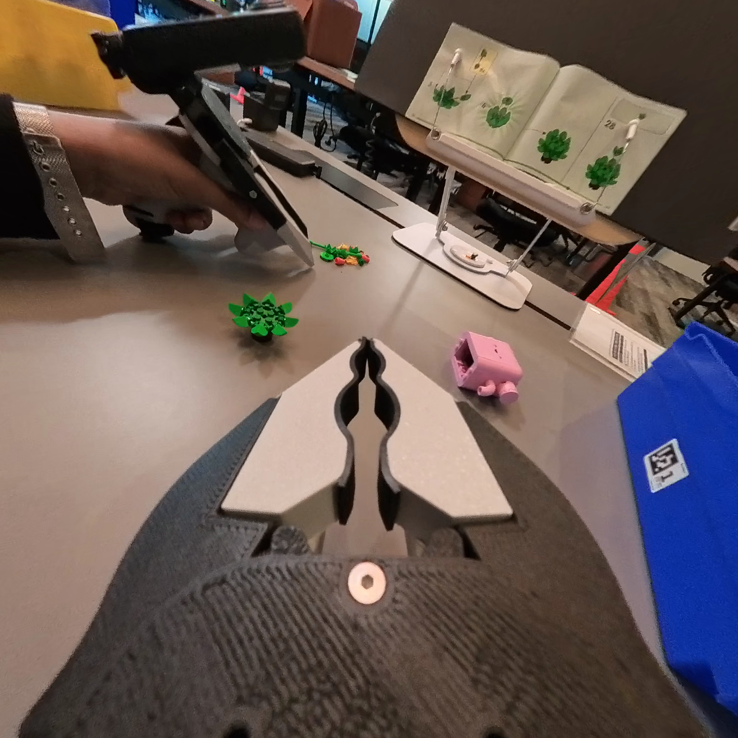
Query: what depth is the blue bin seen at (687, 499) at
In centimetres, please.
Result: 20.8 cm.
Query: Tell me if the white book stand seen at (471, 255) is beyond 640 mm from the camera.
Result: No.
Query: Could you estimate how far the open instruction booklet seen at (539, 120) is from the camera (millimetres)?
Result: 340 mm.
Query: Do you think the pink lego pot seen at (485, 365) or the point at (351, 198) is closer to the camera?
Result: The pink lego pot seen at (485, 365).
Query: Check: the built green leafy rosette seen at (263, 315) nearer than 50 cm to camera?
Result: Yes.
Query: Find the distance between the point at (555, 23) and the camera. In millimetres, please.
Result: 325 mm.
